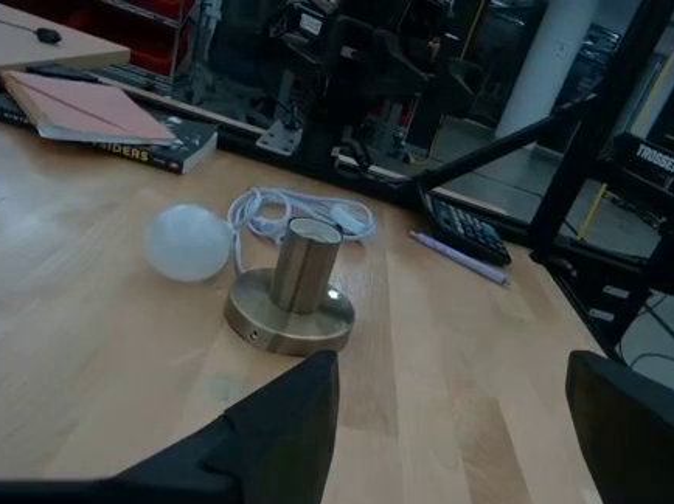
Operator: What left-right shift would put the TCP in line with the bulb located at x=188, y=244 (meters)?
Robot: 0.165 m to the left, more or less.
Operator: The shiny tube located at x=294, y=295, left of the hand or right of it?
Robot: Left, that's it.
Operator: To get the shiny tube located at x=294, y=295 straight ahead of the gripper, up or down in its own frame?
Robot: Shift down.
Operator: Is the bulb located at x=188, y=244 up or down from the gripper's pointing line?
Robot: The gripper should go down.
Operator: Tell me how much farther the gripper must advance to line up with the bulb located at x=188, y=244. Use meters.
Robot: 0.246 m forward.
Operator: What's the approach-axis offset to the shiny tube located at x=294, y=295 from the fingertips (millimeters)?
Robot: Approx. 238 mm.
